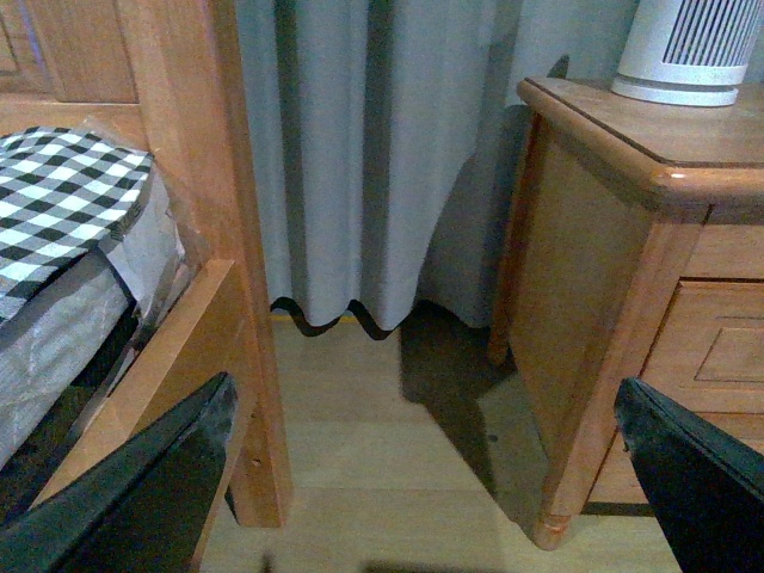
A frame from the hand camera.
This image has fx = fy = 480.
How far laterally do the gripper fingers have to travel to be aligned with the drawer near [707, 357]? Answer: I'd say 282 mm right.
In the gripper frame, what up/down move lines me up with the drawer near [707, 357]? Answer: Shift 191 mm down.
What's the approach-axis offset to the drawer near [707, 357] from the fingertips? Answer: Approx. 258 mm.
